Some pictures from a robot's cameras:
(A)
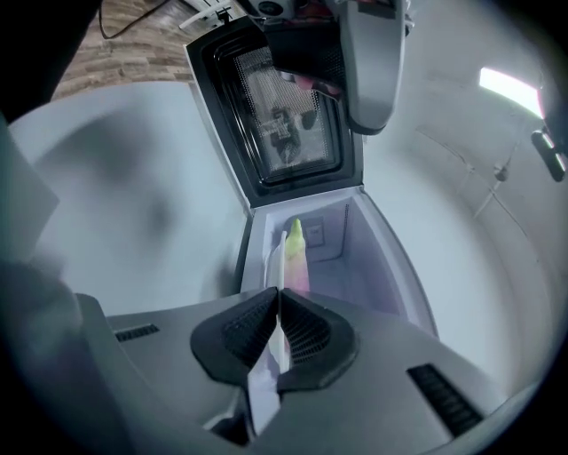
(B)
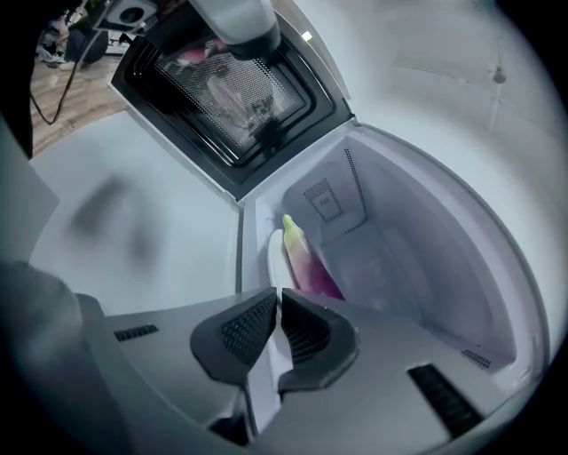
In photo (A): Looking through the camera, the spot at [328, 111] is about 17 cm away.
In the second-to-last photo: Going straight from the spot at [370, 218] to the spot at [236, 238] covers 24 cm.
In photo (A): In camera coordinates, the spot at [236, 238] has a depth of 24 cm.
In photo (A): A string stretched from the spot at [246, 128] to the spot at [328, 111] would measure 14 cm.
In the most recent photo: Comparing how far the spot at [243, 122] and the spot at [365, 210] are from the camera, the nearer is the spot at [243, 122].
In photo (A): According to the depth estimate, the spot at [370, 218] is 20 cm from the camera.
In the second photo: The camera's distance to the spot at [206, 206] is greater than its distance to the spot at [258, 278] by 6 cm.
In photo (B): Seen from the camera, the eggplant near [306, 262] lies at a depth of 14 cm.
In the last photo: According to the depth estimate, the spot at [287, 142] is 18 cm from the camera.
